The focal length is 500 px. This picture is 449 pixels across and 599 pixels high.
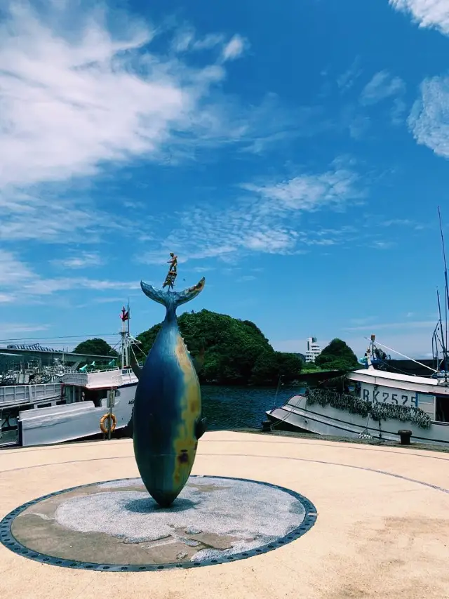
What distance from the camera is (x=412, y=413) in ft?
88.3

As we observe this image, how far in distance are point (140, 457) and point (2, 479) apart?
19.2 ft

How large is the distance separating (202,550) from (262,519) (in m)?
1.80

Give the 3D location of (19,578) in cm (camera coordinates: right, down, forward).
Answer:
(-296, 403, 718)

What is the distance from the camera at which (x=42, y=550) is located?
815 cm

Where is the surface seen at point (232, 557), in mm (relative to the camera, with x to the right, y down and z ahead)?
(124, 3956, 7648)

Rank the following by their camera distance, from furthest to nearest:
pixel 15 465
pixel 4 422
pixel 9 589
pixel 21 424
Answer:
pixel 4 422
pixel 21 424
pixel 15 465
pixel 9 589

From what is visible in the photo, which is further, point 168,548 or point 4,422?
point 4,422

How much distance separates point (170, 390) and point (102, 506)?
2.78 meters

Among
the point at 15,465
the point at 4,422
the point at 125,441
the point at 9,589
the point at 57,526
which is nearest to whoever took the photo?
the point at 9,589

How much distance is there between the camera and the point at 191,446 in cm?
1041

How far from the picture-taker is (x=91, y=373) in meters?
35.5

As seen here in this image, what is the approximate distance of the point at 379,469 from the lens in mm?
14297

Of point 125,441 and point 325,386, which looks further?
point 325,386

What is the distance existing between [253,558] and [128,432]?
3962mm

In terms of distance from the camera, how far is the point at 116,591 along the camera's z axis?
22.1ft

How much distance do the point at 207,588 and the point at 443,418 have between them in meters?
23.5

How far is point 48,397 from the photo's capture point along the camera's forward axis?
125 ft

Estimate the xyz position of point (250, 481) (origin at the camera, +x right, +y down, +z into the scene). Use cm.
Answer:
(64, 457, 1252)

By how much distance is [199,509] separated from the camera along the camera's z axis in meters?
10.0

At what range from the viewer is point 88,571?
7.31 meters

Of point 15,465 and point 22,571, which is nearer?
point 22,571

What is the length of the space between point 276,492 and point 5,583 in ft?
20.1
